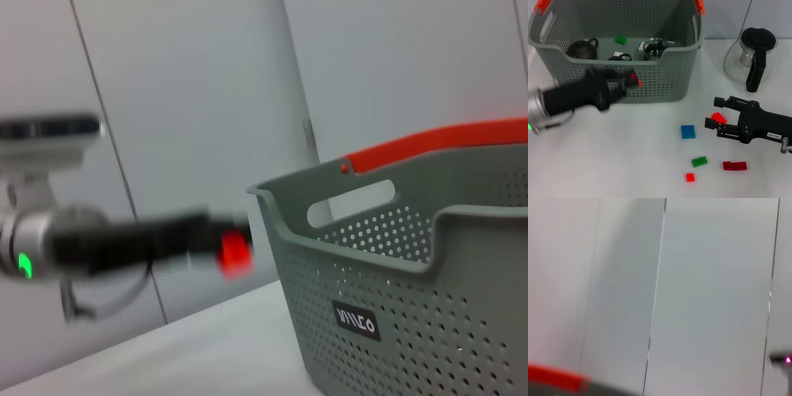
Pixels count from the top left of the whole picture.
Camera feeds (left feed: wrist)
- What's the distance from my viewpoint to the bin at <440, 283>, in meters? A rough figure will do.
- around 0.32m
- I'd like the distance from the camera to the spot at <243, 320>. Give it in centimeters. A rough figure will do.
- around 76cm
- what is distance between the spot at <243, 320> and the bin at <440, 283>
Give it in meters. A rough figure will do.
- around 0.47m
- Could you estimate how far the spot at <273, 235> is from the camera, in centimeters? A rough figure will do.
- around 51cm
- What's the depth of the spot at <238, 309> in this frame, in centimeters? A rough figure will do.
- around 81cm
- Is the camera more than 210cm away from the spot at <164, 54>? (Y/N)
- N
